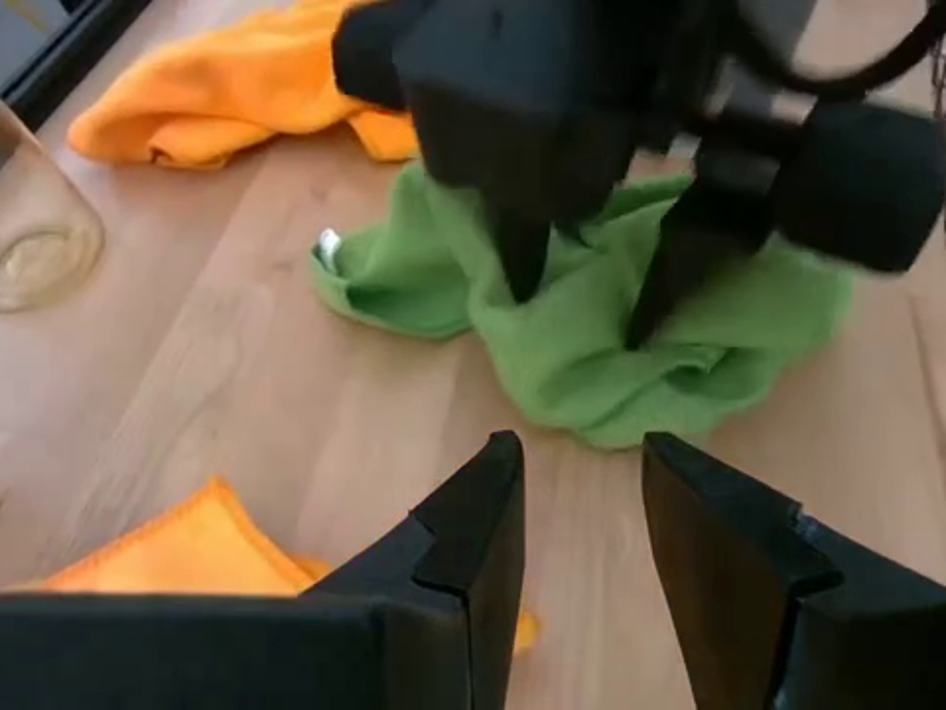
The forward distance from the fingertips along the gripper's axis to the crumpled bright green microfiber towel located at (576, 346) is 0.126 metres.
